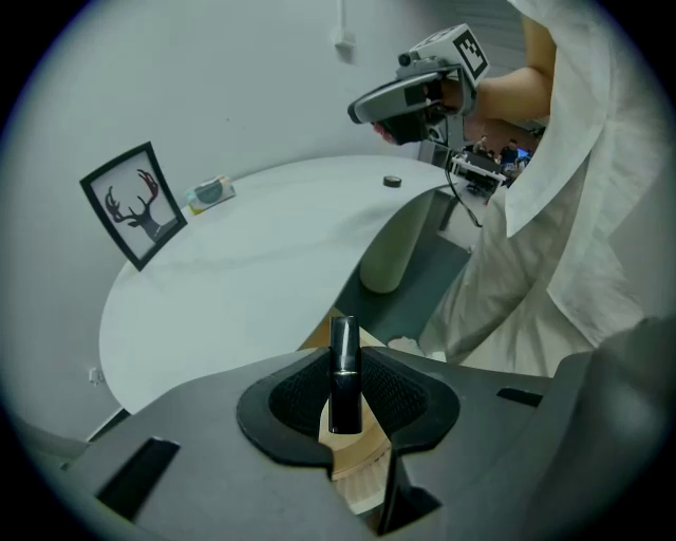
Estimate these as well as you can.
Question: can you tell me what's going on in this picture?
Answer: a gripper holds a shiny black tube near a curved white table with a framed deer picture on it, while a person in pale clothes stands nearby holding another gripper-like device.

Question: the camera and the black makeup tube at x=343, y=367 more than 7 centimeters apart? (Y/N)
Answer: Y

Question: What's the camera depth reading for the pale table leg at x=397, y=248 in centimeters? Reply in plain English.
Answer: Close to 73.3 centimeters.

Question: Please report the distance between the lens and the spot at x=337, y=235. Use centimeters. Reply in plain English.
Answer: Approximately 22.9 centimeters.

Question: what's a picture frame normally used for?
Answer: displaying photos or artwork

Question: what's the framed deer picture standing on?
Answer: the white table

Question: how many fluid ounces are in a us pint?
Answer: there are 16 fluid ounces in a us pint.

